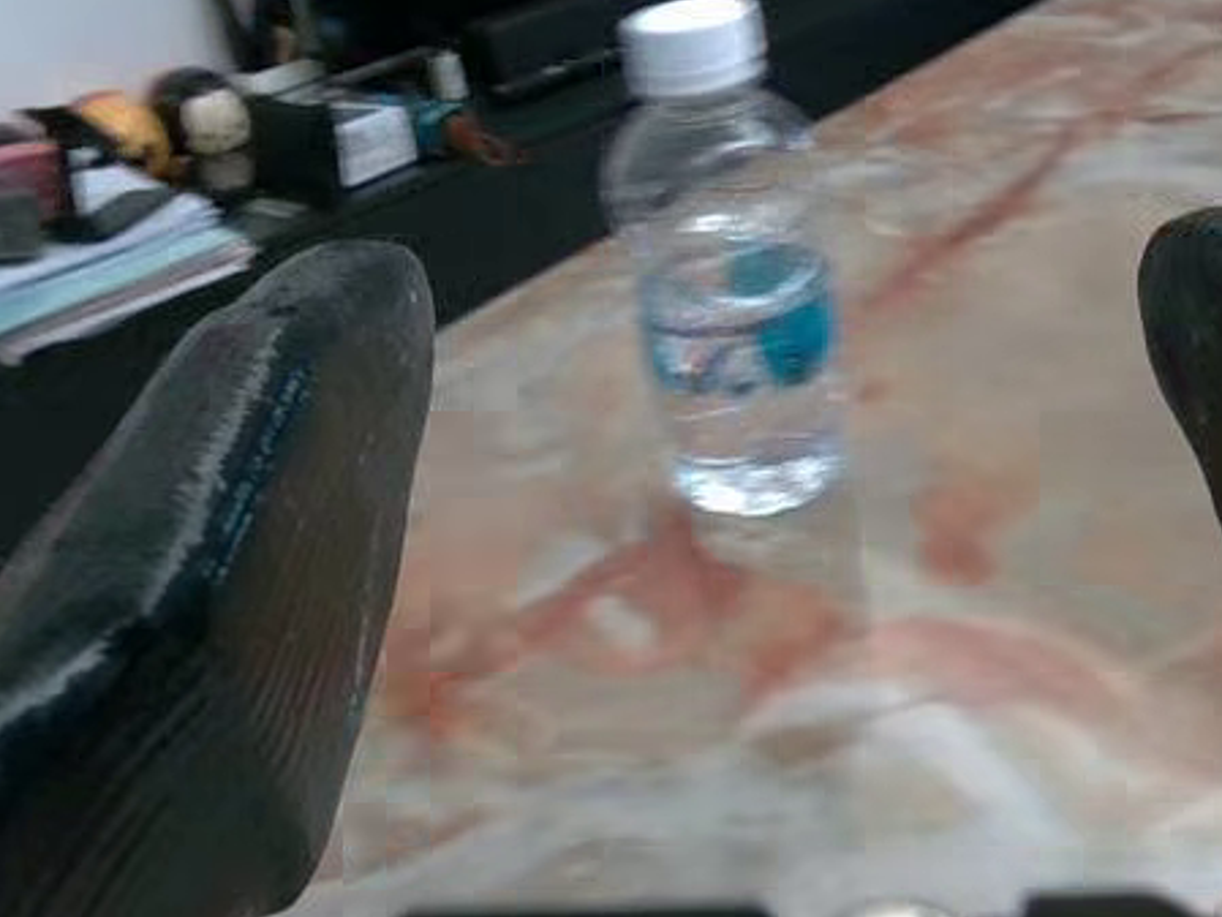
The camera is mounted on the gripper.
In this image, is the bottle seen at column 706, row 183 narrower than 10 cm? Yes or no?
Yes
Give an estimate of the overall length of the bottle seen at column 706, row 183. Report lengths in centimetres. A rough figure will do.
Around 13 cm, longest side.
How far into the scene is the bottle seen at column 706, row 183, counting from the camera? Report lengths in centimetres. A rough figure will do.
26 cm, roughly.
